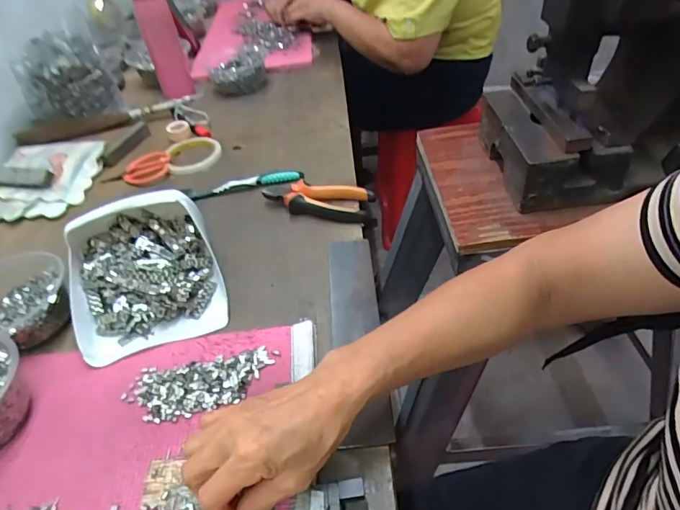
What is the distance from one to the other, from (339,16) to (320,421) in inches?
38.30

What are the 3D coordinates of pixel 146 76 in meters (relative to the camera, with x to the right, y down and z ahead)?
(-0.417, -0.384, 0.978)

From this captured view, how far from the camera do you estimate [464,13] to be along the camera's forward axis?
1039 mm

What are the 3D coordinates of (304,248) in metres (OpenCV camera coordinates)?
(-0.044, -0.008, 0.563)

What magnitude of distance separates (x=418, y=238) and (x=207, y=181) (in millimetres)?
438

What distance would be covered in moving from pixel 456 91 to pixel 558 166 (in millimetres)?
889

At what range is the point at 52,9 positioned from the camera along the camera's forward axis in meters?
0.792

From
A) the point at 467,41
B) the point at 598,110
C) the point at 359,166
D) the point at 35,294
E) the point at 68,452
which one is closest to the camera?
the point at 68,452

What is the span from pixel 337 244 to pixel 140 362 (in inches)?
9.61

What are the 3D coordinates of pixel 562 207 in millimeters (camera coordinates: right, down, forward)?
(294, -63, 601)

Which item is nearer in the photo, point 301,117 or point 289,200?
point 289,200

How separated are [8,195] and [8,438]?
45.0 cm

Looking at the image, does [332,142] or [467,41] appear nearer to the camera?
[332,142]

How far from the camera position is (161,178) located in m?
0.723

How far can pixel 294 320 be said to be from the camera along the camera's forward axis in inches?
18.93

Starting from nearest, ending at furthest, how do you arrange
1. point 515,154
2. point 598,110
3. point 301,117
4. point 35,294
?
point 35,294
point 598,110
point 515,154
point 301,117

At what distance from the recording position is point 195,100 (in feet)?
2.802

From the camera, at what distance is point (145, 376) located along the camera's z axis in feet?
1.425

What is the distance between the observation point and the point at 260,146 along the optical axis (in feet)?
2.527

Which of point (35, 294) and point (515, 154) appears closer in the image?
point (35, 294)

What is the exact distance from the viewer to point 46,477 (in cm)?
37.6

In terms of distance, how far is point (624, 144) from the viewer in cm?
56.2

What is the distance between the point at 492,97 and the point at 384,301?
0.510m
